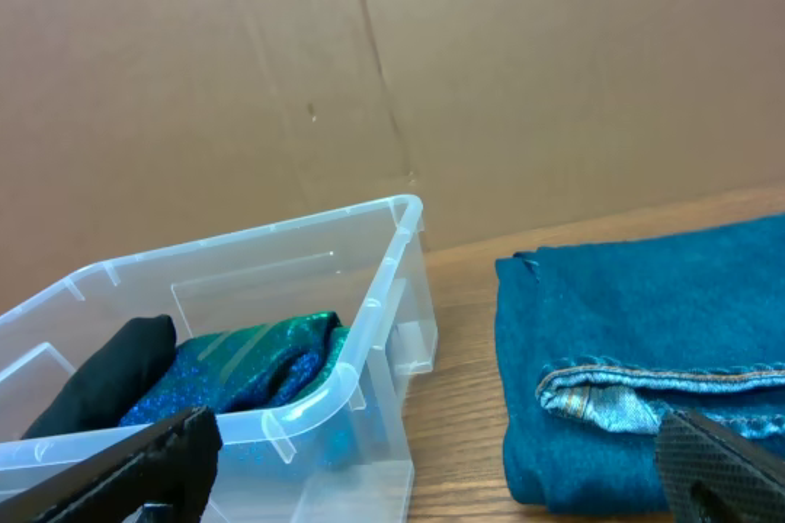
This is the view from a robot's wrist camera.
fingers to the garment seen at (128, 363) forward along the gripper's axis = 9.5in
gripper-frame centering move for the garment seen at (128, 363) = 10.1in to the left / 6.6in down
